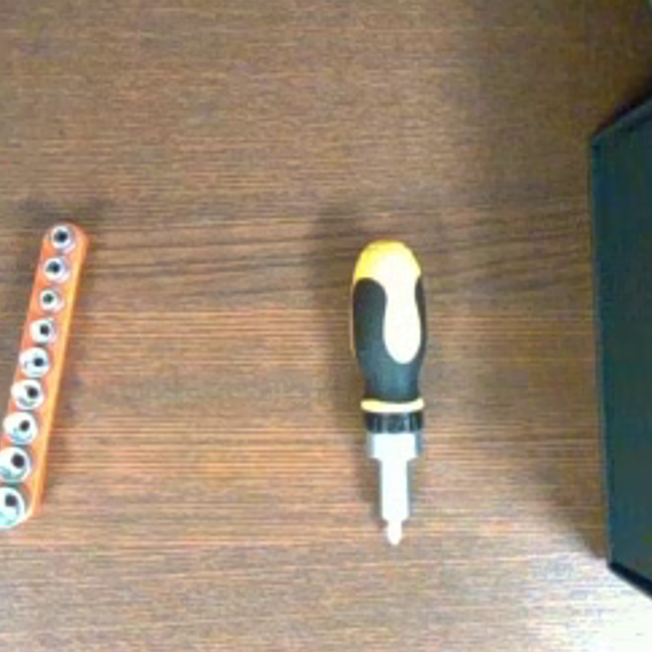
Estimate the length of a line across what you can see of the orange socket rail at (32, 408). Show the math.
True span ≈ 12.0 cm
Opposite edges: (6, 526), (74, 224)
Apparent span = √((74 - 6)² + (526 - 224)²) = 310 px
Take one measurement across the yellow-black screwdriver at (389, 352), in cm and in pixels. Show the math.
True span ≈ 12.1 cm
Opposite edges: (384, 240), (399, 539)
Apparent span = √((399 - 384)² + (539 - 240)²) = 299 px
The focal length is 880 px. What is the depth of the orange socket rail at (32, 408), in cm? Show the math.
Depth = focal length · true span / apparent span = 880 · 12.0 / 310 = 34.1 cm
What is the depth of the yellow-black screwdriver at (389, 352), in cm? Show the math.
Depth = focal length · true span / apparent span = 880 · 12.1 / 299 = 35.6 cm
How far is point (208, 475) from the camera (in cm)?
36.0
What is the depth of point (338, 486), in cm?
36.0
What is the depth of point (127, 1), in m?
0.39
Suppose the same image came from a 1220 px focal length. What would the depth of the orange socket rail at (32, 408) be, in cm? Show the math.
Depth = focal length · true span / apparent span = 1220 · 12.0 / 310 = 47.2 cm
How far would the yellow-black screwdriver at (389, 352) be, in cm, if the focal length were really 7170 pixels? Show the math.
Depth = focal length · true span / apparent span = 7170 · 12.1 / 299 = 290.2 cm
